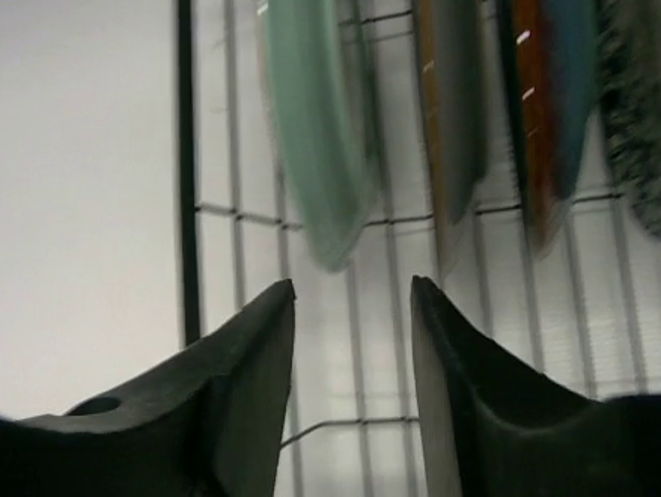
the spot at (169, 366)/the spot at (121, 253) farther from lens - The spot at (121, 253).
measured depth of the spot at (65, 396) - 17.0 in.
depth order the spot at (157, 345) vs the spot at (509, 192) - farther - The spot at (157, 345).
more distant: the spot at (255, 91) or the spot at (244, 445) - The spot at (255, 91).
